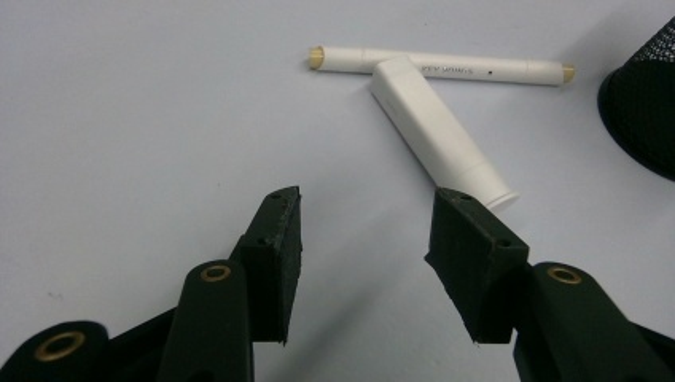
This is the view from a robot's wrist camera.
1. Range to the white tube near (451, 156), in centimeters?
Estimated at 14.9 cm.
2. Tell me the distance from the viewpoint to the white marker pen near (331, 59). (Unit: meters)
The camera is 0.185 m from the white marker pen near (331, 59).
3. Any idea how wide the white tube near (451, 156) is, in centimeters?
2.3 cm
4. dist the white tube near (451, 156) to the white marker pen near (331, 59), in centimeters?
Straight line: 8.4 cm.
